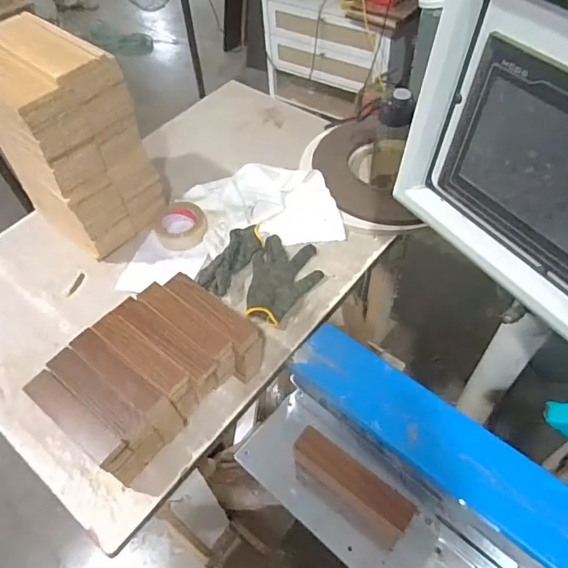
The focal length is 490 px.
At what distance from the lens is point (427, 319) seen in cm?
174.5

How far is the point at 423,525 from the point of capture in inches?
26.38

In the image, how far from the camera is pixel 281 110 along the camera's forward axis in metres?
1.31

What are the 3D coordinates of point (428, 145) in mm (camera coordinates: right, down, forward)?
(179, -170, 598)

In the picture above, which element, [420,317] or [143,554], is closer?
[143,554]

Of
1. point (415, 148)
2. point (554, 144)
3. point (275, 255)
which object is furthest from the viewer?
point (275, 255)

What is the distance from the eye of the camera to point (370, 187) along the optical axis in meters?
1.10

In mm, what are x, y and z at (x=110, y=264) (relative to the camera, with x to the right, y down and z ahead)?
(-361, -42, 1011)

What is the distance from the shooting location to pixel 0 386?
2.841ft

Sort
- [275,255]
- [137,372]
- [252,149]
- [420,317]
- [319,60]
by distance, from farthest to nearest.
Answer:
[319,60], [420,317], [252,149], [275,255], [137,372]

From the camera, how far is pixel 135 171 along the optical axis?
0.97m

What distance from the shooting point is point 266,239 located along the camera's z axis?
1.01 meters

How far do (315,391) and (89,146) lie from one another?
1.888 ft

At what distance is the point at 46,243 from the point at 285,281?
1.760 ft

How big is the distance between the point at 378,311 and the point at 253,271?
58.8 centimetres

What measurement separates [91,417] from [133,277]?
15.04 inches

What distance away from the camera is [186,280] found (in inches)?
31.39

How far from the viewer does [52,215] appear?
3.459 ft

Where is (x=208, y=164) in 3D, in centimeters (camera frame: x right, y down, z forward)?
(-18.8, -29.9, 121.3)

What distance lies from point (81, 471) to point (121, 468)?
0.12 m

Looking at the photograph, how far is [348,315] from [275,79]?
167.4 centimetres

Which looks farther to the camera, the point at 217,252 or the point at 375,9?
the point at 375,9

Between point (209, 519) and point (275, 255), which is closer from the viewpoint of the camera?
point (275, 255)
